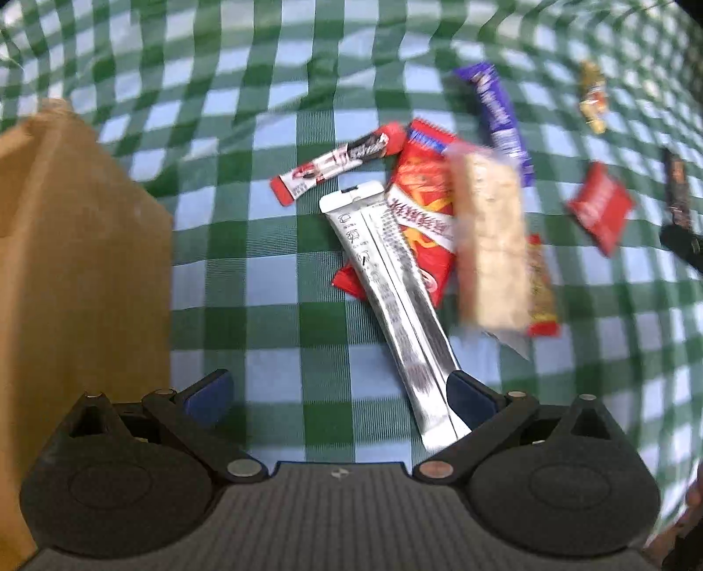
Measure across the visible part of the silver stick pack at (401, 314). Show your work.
True size ≈ 3.2 cm
Endpoints: (379, 324), (431, 302)
Apparent size = √((431 − 379)² + (324 − 302)²) = 56 px
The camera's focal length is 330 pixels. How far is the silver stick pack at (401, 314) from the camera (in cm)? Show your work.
Distance from the camera = focal length × true size ÷ apparent size = 330 × 3.2 ÷ 56 = 18.9 cm
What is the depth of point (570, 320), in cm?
18.7
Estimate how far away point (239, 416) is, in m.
0.178
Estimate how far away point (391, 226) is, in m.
0.188
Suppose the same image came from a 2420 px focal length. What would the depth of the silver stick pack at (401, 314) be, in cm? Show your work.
Distance from the camera = focal length × true size ÷ apparent size = 2420 × 3.2 ÷ 56 = 138.3 cm
